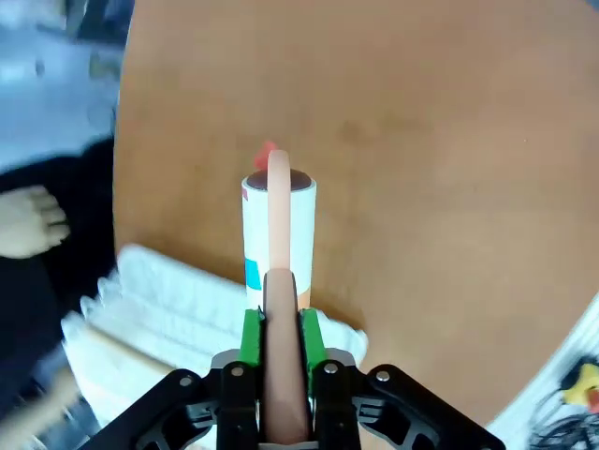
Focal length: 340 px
> For the table at pixel <421, 142> and the roller at pixel <279, 220>, which is farther from the camera? Use a full sentence.
Of the table at pixel <421, 142> and the roller at pixel <279, 220>, the more remote from the camera is the table.
> For the point at <309, 393> and the point at <386, 75>, which is farther from the camera? Use a full sentence.
Of the point at <309, 393> and the point at <386, 75>, the more remote from the camera is the point at <386, 75>.
> For the point at <523, 325> and the point at <510, 151>, which is farther from the camera? Use a full sentence.
Of the point at <523, 325> and the point at <510, 151>, the more remote from the camera is the point at <523, 325>.
> For the point at <270, 382> and the point at <287, 108>, which is farther from the camera? Use a full sentence.
Of the point at <270, 382> and the point at <287, 108>, the more remote from the camera is the point at <287, 108>.
> Depth estimate for the point at <269, 200>, please. Report lengths in centimeters. Use a full sentence.
The range from the camera to the point at <269, 200> is 17 cm.
